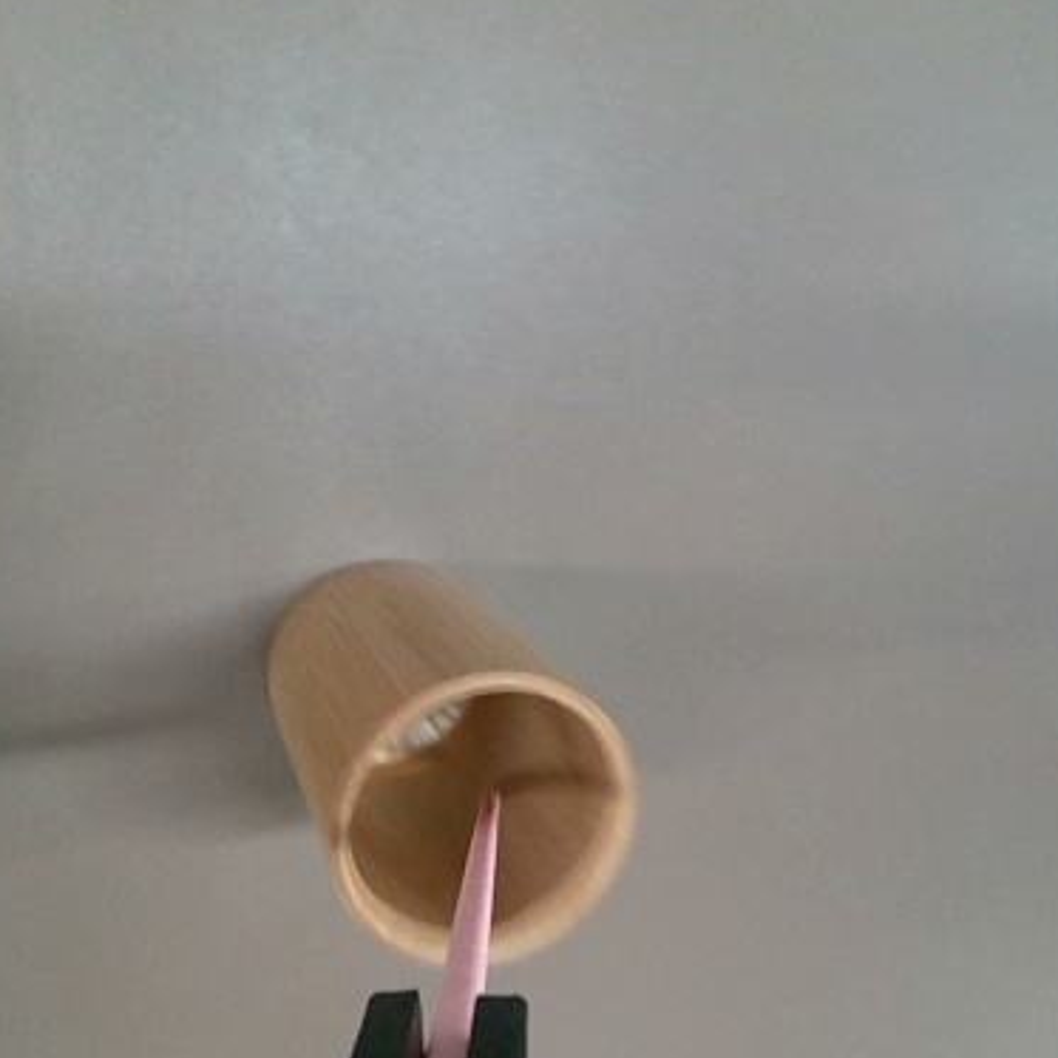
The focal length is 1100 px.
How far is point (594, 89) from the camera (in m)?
0.34
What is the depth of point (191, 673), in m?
0.36
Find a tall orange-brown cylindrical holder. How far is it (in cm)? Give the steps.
Pixel: (412, 704)
Edge pixels: (337, 876), (531, 654)
Apparent span = √((531 − 337)² + (876 − 654)²) = 295 px
Physical span ≈ 7.3 cm
Depth = focal length × physical span / apparent span = 1100 × 7.3 / 295 = 27.2 cm
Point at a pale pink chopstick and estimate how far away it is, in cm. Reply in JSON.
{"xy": [469, 945], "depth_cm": 19.3}
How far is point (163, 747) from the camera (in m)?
0.37
